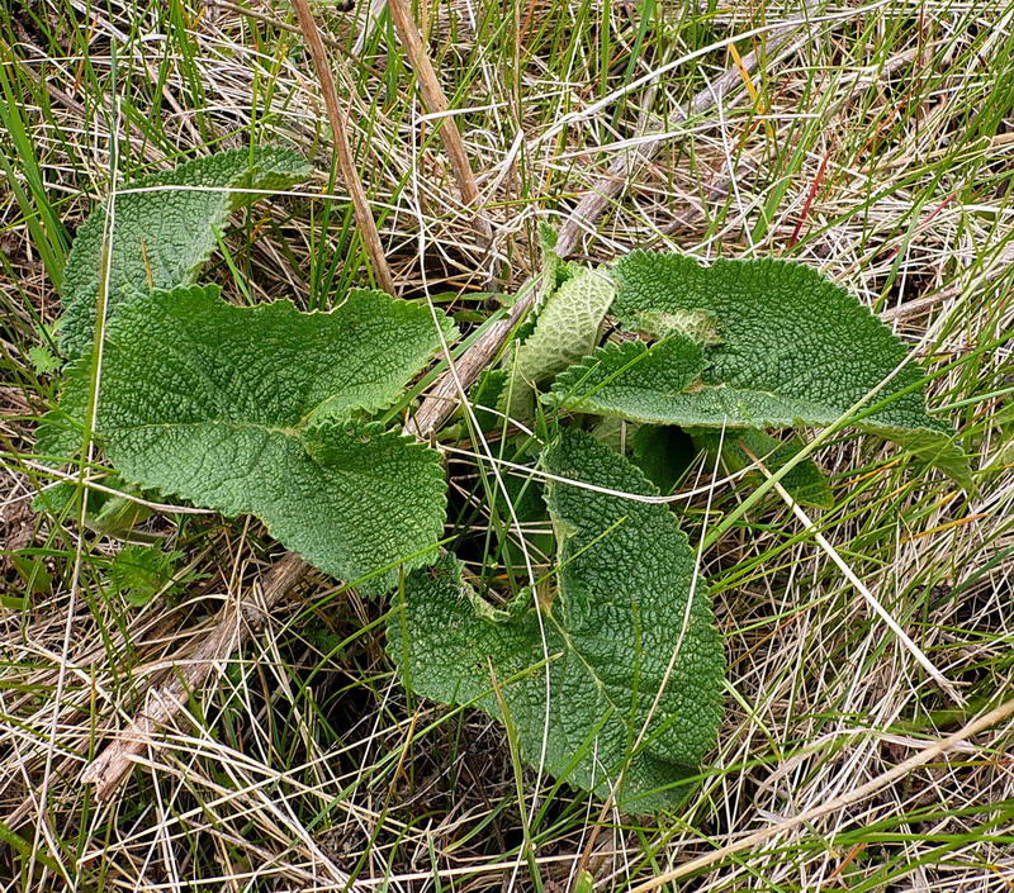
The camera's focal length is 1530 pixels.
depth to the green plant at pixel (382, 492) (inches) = 21.8
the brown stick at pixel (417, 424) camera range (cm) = 59.9
